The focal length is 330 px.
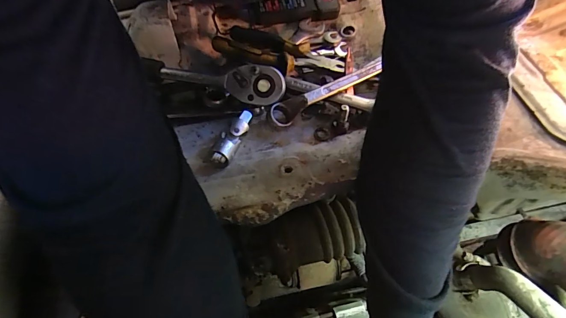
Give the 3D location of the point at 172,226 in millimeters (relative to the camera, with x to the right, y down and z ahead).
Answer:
(-73, 44, 216)

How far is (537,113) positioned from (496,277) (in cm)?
17.9

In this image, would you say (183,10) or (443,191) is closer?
(443,191)

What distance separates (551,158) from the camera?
321 mm

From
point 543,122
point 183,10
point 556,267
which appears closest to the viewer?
point 556,267

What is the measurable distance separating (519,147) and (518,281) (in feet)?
0.43

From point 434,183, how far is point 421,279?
0.08 metres

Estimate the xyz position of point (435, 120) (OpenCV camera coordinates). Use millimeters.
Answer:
(114, -29, 247)

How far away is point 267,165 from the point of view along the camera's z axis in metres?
0.33

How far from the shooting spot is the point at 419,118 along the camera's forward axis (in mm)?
252

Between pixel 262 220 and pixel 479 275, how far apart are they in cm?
24.4

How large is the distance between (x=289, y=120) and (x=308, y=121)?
2.6 cm

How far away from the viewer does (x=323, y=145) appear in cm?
35.2

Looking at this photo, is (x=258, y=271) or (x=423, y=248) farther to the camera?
(x=258, y=271)

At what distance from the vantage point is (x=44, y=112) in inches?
6.22

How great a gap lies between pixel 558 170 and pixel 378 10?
0.30 m

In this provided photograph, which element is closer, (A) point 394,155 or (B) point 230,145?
(A) point 394,155

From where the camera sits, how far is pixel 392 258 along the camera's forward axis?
27.1 centimetres

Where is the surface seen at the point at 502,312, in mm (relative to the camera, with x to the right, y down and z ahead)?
(252, 176, 378)

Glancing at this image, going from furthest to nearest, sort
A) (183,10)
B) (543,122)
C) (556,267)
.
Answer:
(183,10) > (543,122) > (556,267)

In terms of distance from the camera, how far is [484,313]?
37.5 centimetres

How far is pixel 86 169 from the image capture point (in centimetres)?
17.6

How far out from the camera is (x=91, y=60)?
0.544ft
